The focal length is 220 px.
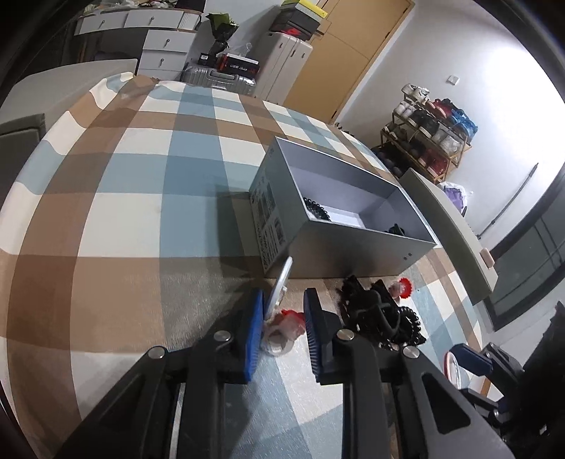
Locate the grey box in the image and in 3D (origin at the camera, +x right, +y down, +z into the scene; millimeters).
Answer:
(353,254), at (54, 10, 160)

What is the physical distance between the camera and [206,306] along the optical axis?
0.411ft

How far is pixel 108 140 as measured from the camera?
0.17 m

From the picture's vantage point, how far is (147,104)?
0.795 feet

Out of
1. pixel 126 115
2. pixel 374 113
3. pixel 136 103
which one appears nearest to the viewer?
pixel 126 115

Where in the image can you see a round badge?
(279, 290)

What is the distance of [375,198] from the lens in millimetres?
259

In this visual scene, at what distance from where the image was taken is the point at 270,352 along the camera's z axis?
124 millimetres

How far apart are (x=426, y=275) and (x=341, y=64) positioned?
2380mm

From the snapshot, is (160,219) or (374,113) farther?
(374,113)

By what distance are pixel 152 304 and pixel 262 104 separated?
18.78 inches

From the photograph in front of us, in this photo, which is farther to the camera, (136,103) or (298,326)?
(136,103)

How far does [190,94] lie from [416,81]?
217.0 centimetres

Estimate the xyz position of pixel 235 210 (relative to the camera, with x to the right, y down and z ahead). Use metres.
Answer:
(-0.042, -0.027, 0.187)

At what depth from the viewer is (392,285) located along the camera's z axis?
215mm

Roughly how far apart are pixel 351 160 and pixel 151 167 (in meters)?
0.38

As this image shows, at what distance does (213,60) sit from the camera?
966 millimetres

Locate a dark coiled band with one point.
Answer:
[316,210]

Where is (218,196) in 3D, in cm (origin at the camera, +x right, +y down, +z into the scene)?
(-5.9, -4.1, 18.9)

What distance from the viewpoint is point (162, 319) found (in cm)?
10.7
